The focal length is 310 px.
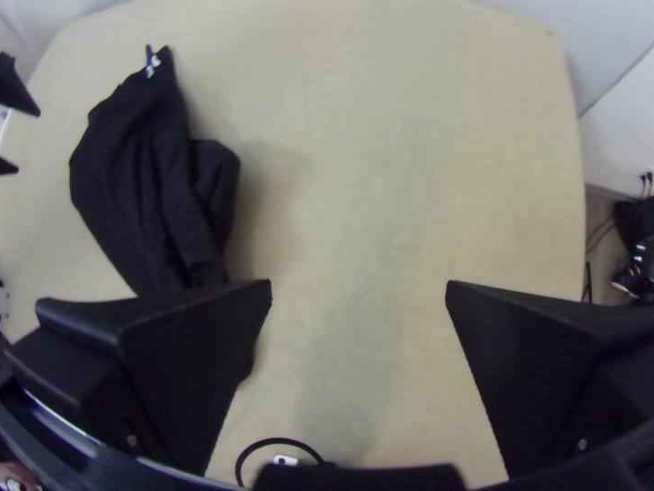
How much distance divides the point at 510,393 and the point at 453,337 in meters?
0.236

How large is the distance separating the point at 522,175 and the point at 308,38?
0.323 m

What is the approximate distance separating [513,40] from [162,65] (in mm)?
513

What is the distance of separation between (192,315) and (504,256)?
0.307 meters

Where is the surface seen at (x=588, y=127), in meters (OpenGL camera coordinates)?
(0.762, 0.325, -0.626)

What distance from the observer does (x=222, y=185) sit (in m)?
0.302

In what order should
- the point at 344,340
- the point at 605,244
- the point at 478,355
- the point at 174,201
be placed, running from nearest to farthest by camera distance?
the point at 478,355, the point at 174,201, the point at 344,340, the point at 605,244

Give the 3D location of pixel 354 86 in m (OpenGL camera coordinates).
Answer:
(0.030, 0.184, -0.330)

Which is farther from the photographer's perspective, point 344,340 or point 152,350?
point 344,340

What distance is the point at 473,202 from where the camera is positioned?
29.8 cm

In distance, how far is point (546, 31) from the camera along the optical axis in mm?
316

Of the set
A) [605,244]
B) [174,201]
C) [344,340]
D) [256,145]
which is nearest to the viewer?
[174,201]

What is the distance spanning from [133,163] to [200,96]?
138 mm

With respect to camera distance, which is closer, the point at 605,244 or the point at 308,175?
the point at 308,175

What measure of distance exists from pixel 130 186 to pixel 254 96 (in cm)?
18.2

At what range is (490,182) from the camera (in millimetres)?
298

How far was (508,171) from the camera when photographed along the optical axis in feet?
0.977

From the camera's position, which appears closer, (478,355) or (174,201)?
(478,355)

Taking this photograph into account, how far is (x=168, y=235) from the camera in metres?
0.265

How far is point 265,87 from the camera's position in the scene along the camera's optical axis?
1.123 ft

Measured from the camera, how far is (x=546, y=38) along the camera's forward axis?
0.314 m

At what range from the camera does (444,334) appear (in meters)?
0.285

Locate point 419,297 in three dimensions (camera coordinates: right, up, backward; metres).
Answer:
(0.088, -0.052, -0.293)
